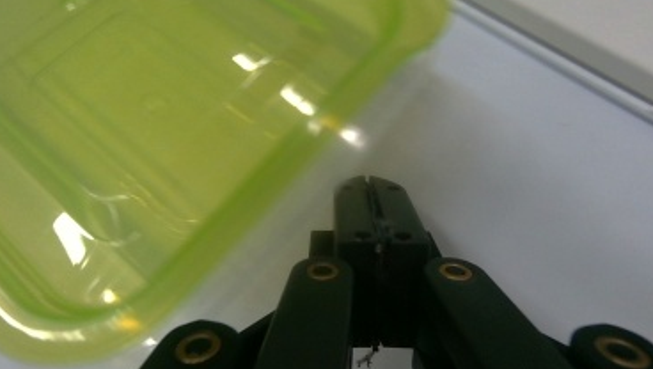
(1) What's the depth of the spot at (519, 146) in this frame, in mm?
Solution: 127
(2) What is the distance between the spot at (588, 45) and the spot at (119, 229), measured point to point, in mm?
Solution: 162
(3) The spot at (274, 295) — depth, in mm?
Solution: 111
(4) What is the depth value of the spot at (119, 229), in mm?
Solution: 120
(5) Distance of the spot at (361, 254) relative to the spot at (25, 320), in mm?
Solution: 103
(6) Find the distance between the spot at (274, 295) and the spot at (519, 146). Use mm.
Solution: 92
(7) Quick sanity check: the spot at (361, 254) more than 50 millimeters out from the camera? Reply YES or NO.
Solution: YES
